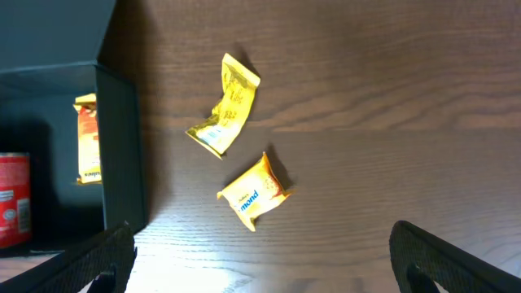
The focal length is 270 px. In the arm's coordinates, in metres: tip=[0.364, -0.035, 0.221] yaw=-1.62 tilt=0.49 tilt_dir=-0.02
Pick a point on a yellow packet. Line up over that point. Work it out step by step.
Yellow packet: pixel (214, 133)
Where the gripper would land: (261, 187)
Error right in the picture ≈ -0.053 m
Error up in the picture ≈ 0.059 m
Picture right, in the arm's axes = (cos(yaw), sin(yaw)) = (cos(-1.62), sin(-1.62)) = (-0.049, -0.999)
Picture up, in the arm's axes = (-sin(yaw), cos(yaw)) = (0.999, -0.049)
Move = error right × picture right + error up × picture up = -0.053 × (-0.049, -0.999) + 0.059 × (0.999, -0.049) = (0.062, 0.050) m
Goal = tip + move = (0.364, -0.035) + (0.062, 0.050) = (0.426, 0.015) m
Length of the move = √(0.062² + 0.050²) = 0.080 m
Lined up before moving (within 0.02 m)? 0.080 ≥ 0.02, so no
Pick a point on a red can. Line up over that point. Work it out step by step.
Red can: pixel (15, 190)
Where the gripper would land: (261, 187)
Error right in the picture ≈ -0.272 m
Error up in the picture ≈ -0.005 m
Picture right, in the arm's axes = (cos(yaw), sin(yaw)) = (cos(-1.62), sin(-1.62)) = (-0.049, -0.999)
Picture up, in the arm's axes = (-sin(yaw), cos(yaw)) = (0.999, -0.049)
Move = error right × picture right + error up × picture up = -0.272 × (-0.049, -0.999) + (-0.005) × (0.999, -0.049) = (0.008, 0.272) m
Goal = tip + move = (0.364, -0.035) + (0.008, 0.272) = (0.372, 0.237) m
Length of the move = √(0.008² + 0.272²) = 0.272 m
Lined up before moving (within 0.02 m)? 0.272 ≥ 0.02, so no
